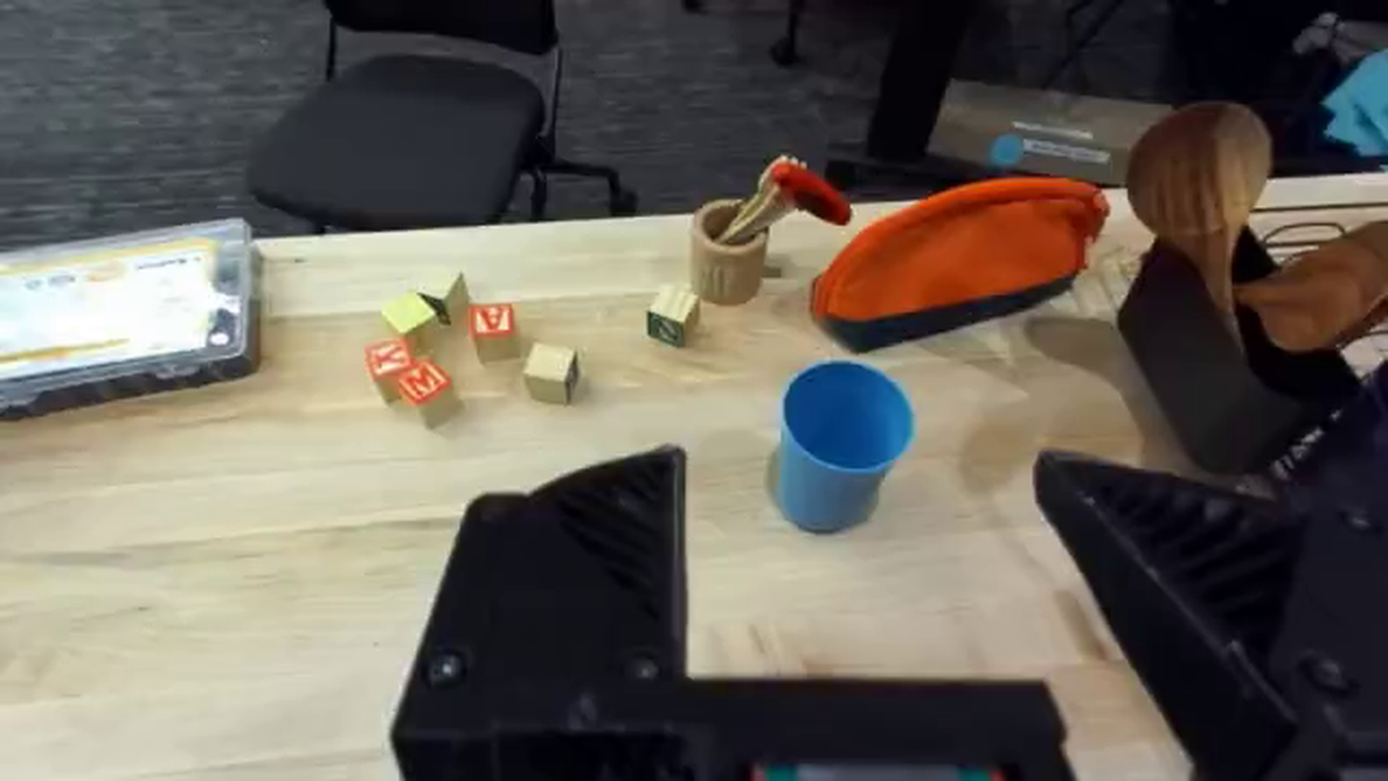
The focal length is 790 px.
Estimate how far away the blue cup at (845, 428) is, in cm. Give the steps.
Real size ≈ 11.4 cm
Opposite edges: (830, 533), (856, 361)
Size in the image = √((856 − 830)² + (533 − 361)²) = 174 px
Distance = focal length × real size / size in the image = 790 × 11.4 / 174 = 51.8 cm
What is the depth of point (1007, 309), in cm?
62.6
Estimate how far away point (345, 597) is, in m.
0.487
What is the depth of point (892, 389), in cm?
46.4
